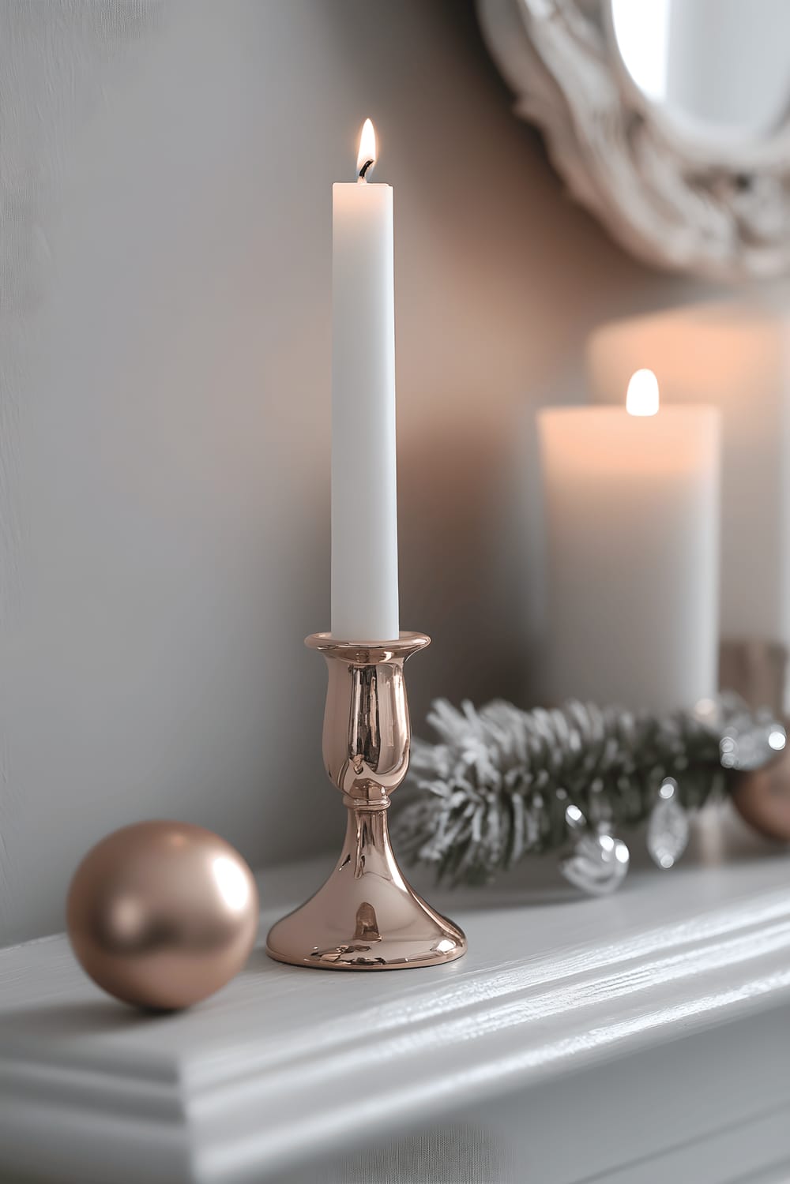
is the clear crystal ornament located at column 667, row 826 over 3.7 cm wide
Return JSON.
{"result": false}

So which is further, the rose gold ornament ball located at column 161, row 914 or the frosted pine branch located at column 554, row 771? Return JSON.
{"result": "frosted pine branch"}

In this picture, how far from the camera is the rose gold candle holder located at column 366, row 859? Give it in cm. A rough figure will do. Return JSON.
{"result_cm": 67}

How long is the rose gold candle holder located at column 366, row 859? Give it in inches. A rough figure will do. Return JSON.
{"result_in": 5}

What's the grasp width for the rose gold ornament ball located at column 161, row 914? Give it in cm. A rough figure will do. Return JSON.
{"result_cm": 6}

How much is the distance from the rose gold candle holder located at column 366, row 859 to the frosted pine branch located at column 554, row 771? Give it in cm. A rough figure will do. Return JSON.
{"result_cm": 12}

